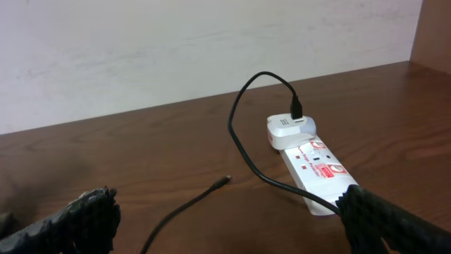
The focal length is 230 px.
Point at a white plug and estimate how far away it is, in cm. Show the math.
Position in the image: (290, 132)
Opposite edges: (268, 134), (315, 126)
Size in the image = √((315 − 268)² + (134 − 126)²) = 48 px
True size ≈ 6.9 cm
Depth = focal length × true size ÷ size in the image = 230 × 6.9 ÷ 48 = 33.1 cm
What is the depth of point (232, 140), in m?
0.428
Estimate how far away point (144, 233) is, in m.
0.288
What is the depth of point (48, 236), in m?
0.063
